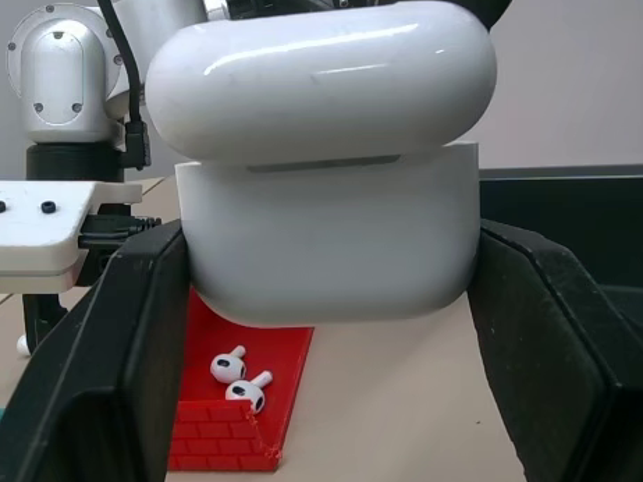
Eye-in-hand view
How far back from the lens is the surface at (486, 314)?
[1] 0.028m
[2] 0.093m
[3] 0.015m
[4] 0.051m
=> [2] 0.093m
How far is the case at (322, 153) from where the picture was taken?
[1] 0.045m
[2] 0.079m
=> [2] 0.079m
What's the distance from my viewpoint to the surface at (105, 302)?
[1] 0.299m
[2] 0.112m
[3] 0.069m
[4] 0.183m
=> [3] 0.069m
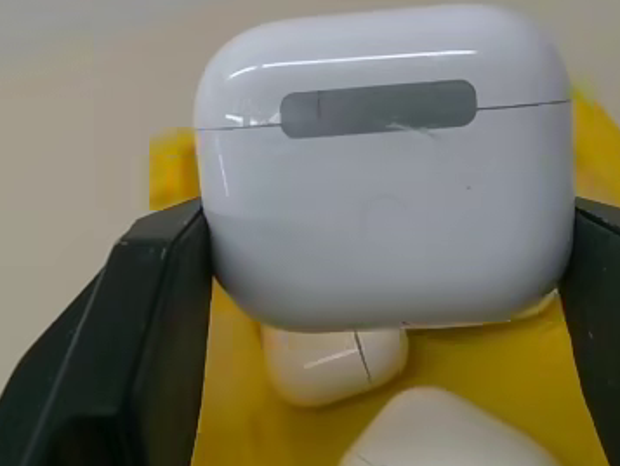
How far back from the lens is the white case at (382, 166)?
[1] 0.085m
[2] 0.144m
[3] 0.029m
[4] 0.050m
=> [1] 0.085m
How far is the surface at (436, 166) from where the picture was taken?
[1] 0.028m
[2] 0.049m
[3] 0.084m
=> [3] 0.084m
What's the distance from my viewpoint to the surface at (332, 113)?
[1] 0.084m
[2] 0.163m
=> [1] 0.084m
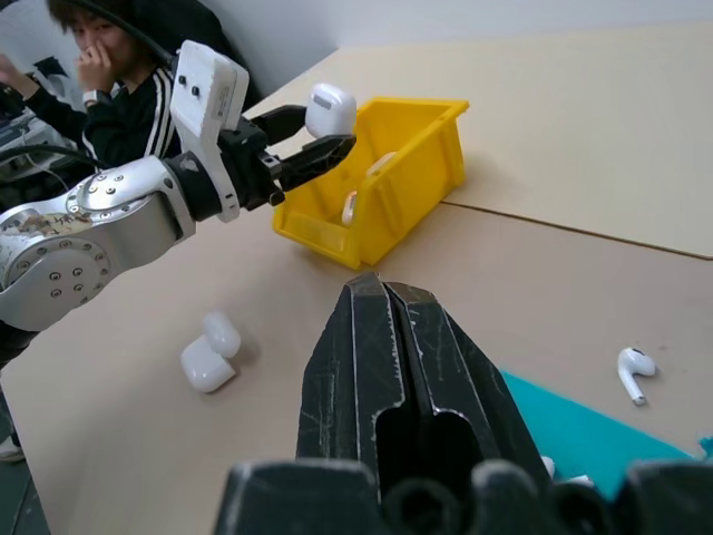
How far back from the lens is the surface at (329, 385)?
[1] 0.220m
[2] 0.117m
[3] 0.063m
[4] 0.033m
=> [3] 0.063m
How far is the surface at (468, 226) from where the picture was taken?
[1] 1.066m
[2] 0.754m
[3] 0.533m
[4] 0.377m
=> [4] 0.377m
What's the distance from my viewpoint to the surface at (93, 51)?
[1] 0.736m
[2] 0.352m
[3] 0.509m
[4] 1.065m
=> [4] 1.065m
